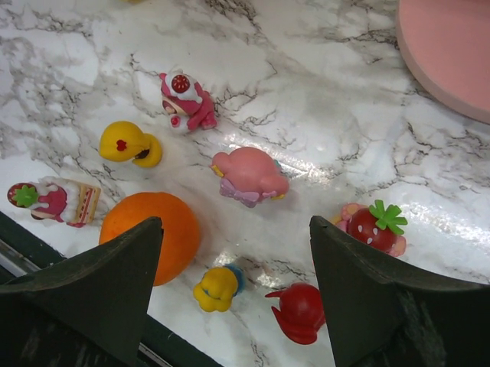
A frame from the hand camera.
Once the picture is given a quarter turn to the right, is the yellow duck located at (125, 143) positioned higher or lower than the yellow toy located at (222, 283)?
Higher
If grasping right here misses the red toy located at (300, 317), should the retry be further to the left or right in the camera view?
Right
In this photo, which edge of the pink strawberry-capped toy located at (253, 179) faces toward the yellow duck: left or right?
Left
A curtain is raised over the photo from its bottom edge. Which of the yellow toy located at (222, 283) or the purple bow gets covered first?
The yellow toy
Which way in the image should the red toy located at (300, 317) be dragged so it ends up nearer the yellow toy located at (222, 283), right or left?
Left
